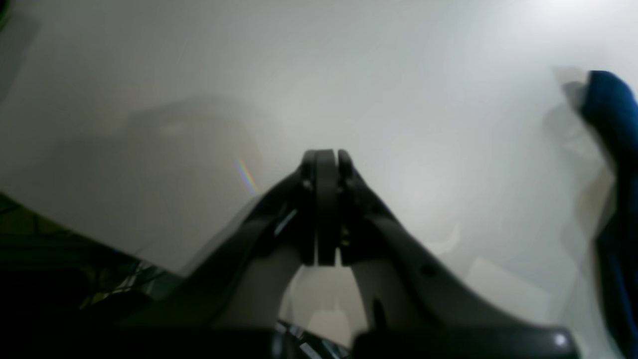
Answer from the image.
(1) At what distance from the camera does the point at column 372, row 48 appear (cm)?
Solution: 18.6 cm.
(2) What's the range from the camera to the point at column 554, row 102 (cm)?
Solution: 17.8 cm.
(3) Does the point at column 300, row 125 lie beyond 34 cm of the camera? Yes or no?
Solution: No.
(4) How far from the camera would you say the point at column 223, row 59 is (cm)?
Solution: 18.3 cm.
